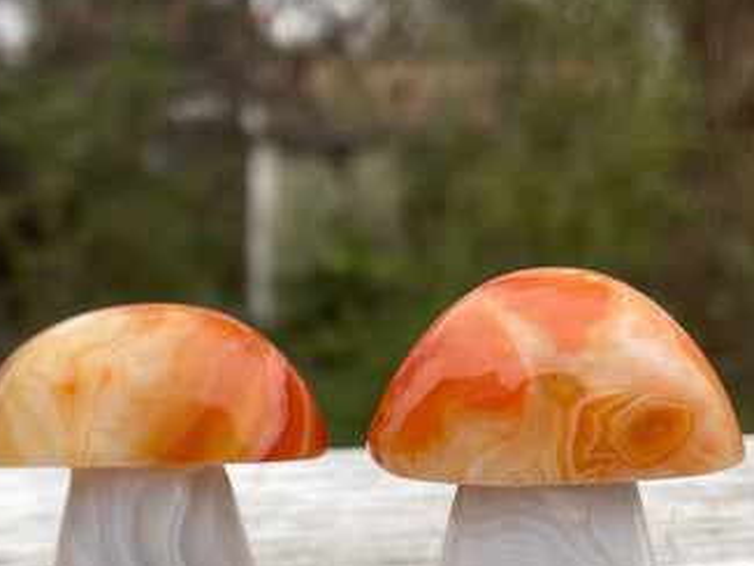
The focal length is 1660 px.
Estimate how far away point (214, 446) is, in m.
0.216
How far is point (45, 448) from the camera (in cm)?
21.7
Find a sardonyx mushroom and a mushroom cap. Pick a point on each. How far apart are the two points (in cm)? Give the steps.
Sardonyx mushroom: pixel (551, 479), depth ≈ 20.1 cm
Mushroom cap: pixel (555, 388), depth ≈ 20.3 cm
Offset across the image ≈ 1.1 cm
Depth offset = 20.3 − 20.1 = 0.2 cm
Total distance = √(offset across the image² + depth offset²) = √(1.1² + 0.2²) = 1.1 cm
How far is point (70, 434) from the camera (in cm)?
21.6
